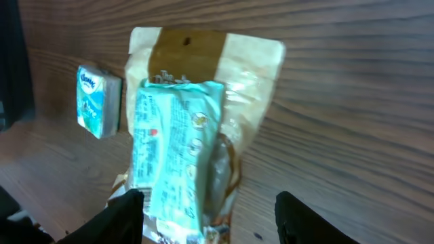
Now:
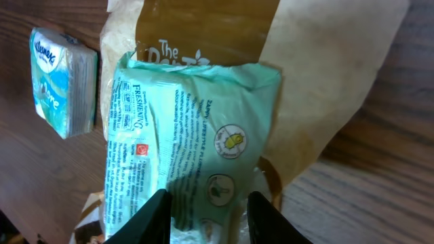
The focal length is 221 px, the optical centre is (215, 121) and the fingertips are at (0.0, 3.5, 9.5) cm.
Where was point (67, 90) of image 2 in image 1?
[102, 104]
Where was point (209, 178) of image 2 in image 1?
[189, 142]
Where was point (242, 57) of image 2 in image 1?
[205, 78]
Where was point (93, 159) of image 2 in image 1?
[116, 156]
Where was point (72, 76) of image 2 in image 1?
[106, 95]
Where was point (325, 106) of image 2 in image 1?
[250, 101]
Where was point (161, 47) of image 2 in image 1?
[162, 74]
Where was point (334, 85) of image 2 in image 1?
[253, 89]
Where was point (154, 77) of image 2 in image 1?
[159, 91]
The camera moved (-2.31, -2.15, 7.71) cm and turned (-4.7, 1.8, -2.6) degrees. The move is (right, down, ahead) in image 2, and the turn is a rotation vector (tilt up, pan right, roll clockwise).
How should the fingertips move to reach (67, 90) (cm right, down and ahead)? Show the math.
Match in image 1: (102, 104)
Lens distortion: small
Without the rotation = (102, 104) rotated by (4.7, -1.8, 2.6) degrees = (93, 80)
Parallax in x = 93 - 67 = 26 px
Pixels from centre = 93 - 215 = -122 px
Depth = (focal length × move right - pixels from centre × move ahead) / parallax = (221 × (-2.31) - (-122) × 7.71) / 26 = (-510.51 - (-940.62)) / 26 = 430.11 / 26 = 16.5 cm
Right of the camera ≈ -11.2 cm
Down from the camera ≈ -2.3 cm
Offset = (right, down, depth) - fingertips = (-11.2, -2.3, 16.5) - (0.0, 3.5, 9.5) = (-11.2, -5.8, 7.0) cm
Would the fingertips close on that exact spot? no
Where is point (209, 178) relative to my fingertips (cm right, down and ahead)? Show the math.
Match in image 1: (189, 142)
Lens distortion: small
Without the rotation = (189, 142) rotated by (4.7, -1.8, 2.6) degrees = (182, 123)
Parallax in y = 123 - 178 = -55 px
Pixels from centre = 123 - 121 = 2 px
Depth = (focal length × move down - pixels from centre × move ahead) / parallax = (221 × (-2.15) - 2 × 7.71) / (-55) = (-475.15 - 15.42) / (-55) = -490.57 / (-55) = 8.9 cm
Right of the camera = (x - centre x) × depth / focal length = (209 - 215) × 8.9 / 221 = -0.2 cm
Down from the camera = (y - centre y) × depth / focal length = (178 - 121) × 8.9 / 221 = 2.3 cm
Offset = (right, down, depth) - fingertips = (-0.2, 2.3, 8.9) - (0.0, 3.5, 9.5) = (-0.2, -1.2, -0.6) cm
Would the fingertips close on that exact spot? maybe
